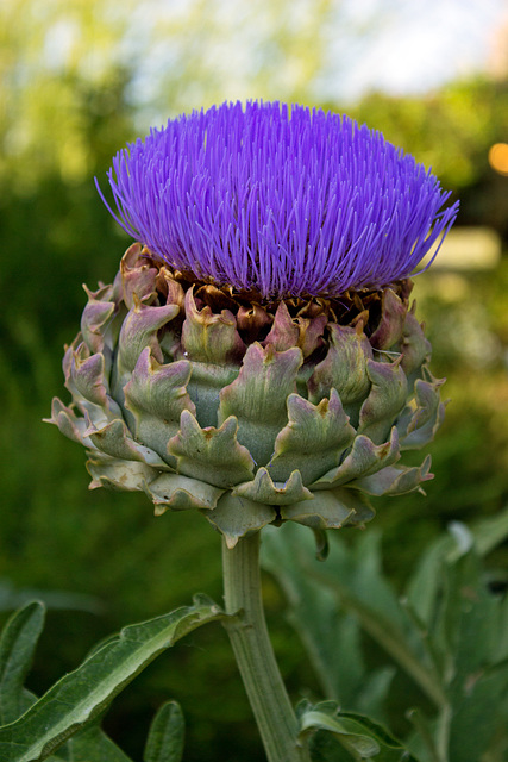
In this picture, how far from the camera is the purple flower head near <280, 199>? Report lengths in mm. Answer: 361 mm
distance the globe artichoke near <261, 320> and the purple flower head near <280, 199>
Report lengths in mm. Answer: 38 mm
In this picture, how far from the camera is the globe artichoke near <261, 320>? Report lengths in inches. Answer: 14.6 in
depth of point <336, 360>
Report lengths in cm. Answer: 36.6 cm
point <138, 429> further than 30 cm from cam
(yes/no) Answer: Yes
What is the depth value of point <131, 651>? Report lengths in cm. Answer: 36.4 cm
